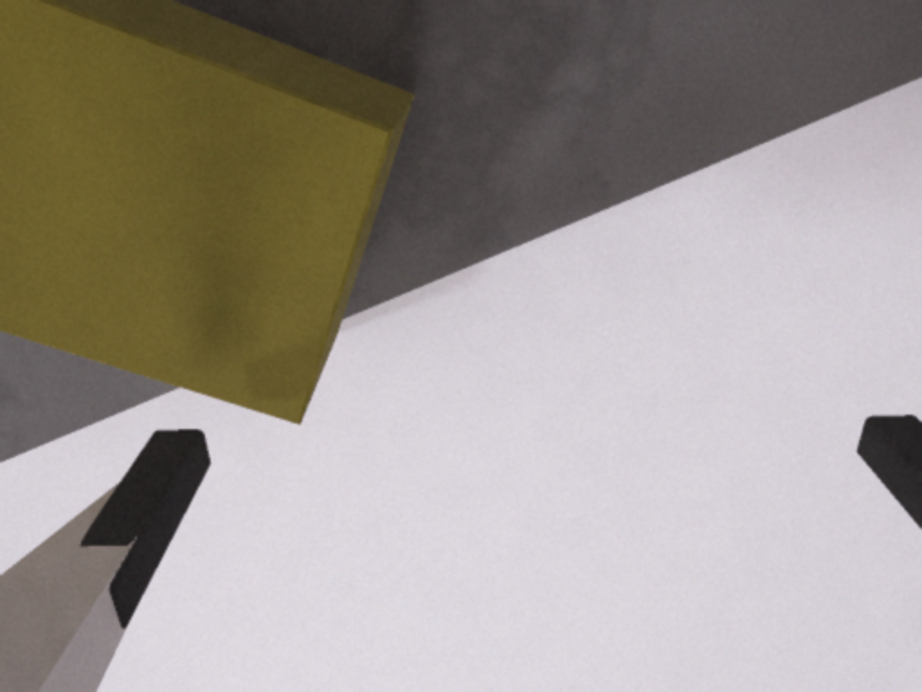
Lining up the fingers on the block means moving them 0.055 m to the left and 0.037 m up.
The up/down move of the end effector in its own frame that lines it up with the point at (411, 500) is 0.054 m down.
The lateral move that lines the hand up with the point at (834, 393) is 0.076 m to the right.
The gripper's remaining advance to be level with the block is 0.013 m.
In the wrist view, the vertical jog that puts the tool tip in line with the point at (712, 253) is 0.014 m up.
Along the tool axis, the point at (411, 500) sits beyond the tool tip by 0.051 m.
